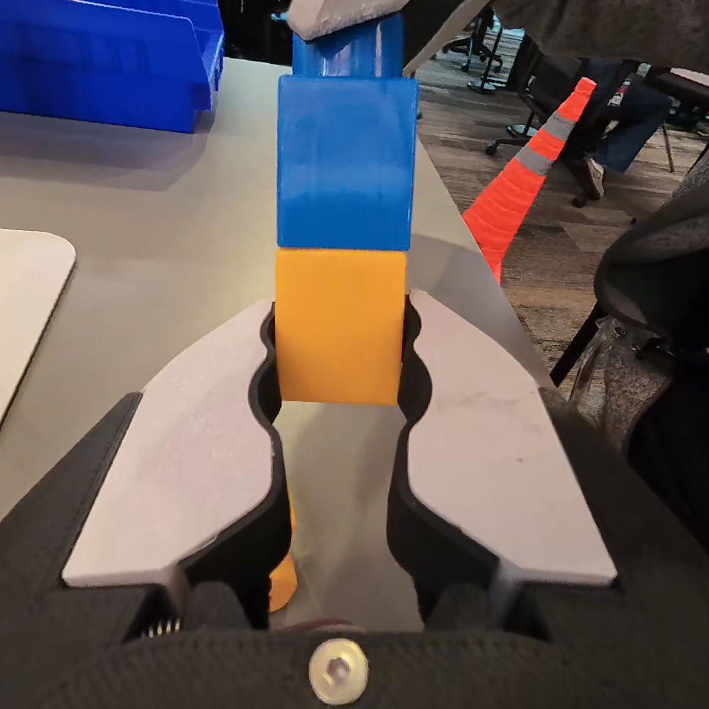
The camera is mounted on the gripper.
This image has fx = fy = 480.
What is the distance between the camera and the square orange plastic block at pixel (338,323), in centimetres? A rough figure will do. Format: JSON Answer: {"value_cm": 12}
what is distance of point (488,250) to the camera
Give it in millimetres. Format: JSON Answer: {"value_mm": 1756}
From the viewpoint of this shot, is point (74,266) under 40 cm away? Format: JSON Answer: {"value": true}
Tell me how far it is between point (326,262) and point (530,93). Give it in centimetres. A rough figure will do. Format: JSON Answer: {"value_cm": 296}
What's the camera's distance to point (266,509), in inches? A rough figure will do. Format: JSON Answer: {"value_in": 3}
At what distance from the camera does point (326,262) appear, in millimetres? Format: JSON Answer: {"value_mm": 112}
